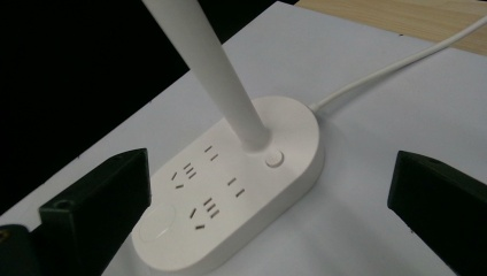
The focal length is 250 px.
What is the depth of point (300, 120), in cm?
20.5
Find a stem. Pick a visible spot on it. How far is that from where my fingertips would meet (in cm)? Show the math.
Where the fingertips would meet: at (262, 152), depth ≈ 11.2 cm
Stem: at (213, 63), depth ≈ 13.8 cm
Forward = object depth − fingertip depth = 13.8 − 11.2 = 2.6 cm
Right of the fingertips ≈ -2.5 cm
Down from the fingertips ≈ -4.7 cm
Straight-line distance = √(forward² + right² + down²) = √(2.6² + (-2.5)² + (-4.7)²) = 5.9 cm
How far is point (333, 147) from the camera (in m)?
0.21
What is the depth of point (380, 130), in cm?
20.5
